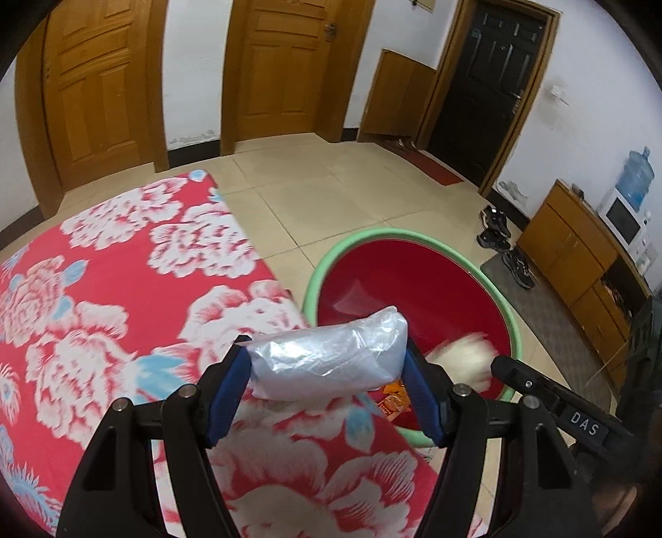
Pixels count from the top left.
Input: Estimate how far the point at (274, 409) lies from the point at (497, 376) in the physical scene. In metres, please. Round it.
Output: 0.16 metres.
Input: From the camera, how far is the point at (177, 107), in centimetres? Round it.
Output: 102 centimetres.
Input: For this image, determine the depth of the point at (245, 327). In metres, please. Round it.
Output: 0.16 metres.
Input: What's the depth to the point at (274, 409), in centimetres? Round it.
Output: 13 centimetres.
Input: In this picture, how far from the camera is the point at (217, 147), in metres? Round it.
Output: 1.38 metres.
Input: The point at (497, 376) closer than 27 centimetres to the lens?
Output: Yes.
